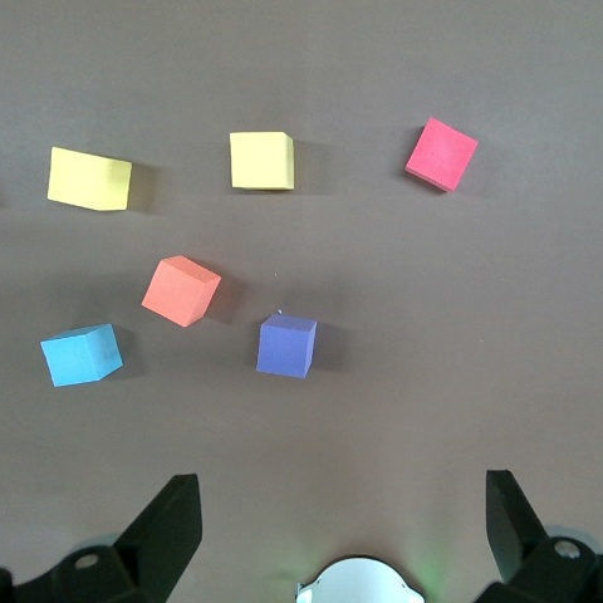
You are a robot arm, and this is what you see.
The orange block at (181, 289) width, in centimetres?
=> ~7.0 cm.
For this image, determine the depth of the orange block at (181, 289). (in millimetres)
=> ~577 mm.
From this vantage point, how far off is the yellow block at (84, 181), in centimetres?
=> ~55.3 cm.
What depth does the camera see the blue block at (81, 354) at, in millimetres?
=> ~591 mm.
